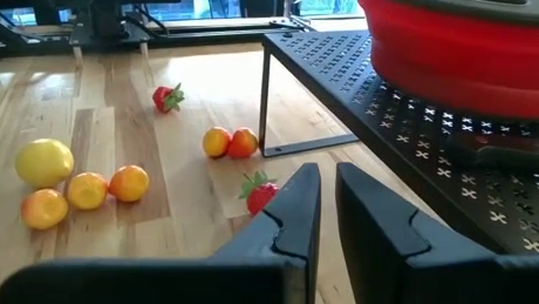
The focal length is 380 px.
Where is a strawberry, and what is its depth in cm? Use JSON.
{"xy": [168, 96], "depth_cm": 49.9}
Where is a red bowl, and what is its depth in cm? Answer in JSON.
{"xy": [498, 52], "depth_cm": 18.3}
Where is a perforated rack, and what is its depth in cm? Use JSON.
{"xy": [522, 211], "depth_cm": 15.6}
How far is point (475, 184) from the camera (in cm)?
17.0
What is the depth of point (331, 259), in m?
0.30
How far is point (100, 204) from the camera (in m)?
0.33
